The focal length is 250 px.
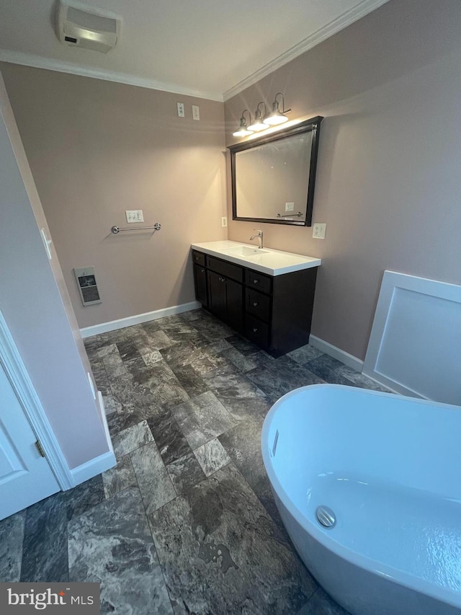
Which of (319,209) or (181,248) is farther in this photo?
(181,248)

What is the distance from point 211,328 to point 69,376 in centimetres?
181

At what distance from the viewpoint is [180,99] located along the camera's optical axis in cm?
254

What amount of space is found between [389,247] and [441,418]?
1.06m

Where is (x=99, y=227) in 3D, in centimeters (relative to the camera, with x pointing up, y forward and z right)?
(81, 250, -132)

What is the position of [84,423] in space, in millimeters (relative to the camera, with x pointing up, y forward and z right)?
(-574, 1229, -722)

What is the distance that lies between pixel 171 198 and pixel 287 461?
2687 millimetres

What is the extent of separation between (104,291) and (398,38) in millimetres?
2980

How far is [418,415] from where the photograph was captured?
1.17 meters

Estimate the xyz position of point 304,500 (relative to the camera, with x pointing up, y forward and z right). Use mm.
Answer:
(-918, 1186, 353)

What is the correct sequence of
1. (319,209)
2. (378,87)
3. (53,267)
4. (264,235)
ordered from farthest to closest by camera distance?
(264,235)
(319,209)
(378,87)
(53,267)

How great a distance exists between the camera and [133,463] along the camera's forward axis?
1407 millimetres

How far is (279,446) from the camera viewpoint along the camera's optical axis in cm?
110

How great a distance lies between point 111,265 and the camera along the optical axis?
266cm

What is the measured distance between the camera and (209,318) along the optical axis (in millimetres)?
3113

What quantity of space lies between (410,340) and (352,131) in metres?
1.48

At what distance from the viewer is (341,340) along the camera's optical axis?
2172 millimetres

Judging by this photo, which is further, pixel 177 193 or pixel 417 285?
pixel 177 193

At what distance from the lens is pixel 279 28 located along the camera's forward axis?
170 centimetres

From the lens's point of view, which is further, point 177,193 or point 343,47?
point 177,193

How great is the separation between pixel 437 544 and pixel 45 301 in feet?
6.26

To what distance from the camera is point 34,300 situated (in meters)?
0.97

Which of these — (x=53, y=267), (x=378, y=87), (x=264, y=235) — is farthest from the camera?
(x=264, y=235)
